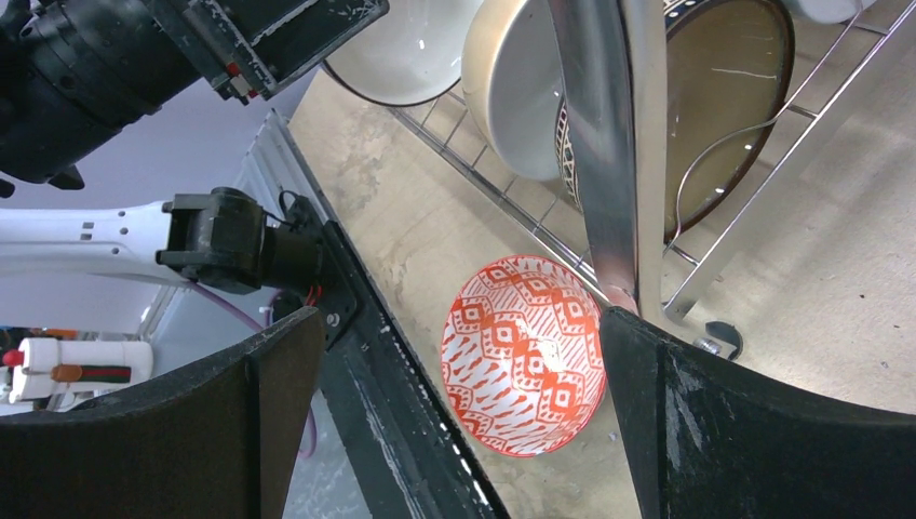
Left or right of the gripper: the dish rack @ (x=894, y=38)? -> right
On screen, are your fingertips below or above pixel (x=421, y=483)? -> above
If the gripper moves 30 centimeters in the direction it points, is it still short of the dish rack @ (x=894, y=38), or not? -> no
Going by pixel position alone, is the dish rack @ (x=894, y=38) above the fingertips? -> yes
